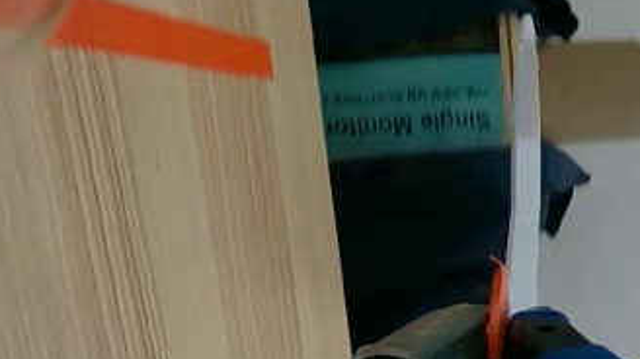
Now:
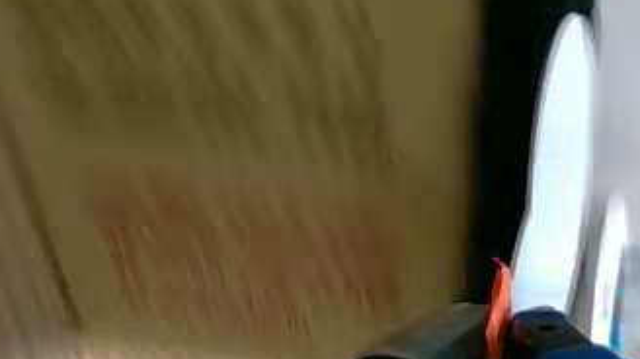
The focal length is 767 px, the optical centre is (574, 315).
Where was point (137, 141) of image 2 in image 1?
out of view
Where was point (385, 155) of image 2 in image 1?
out of view
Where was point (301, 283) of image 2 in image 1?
out of view
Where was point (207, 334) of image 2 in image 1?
out of view
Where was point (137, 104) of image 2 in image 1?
out of view
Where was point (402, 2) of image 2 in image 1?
out of view
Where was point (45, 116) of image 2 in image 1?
out of view
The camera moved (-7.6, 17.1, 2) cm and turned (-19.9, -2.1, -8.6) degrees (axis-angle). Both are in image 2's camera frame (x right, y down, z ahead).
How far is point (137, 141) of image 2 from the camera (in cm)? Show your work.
Match in image 1: out of view, so can't triangulate
Estimated depth: about 15.3 cm
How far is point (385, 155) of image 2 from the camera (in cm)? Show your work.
Match in image 1: out of view, so can't triangulate
Estimated depth: about 14.3 cm
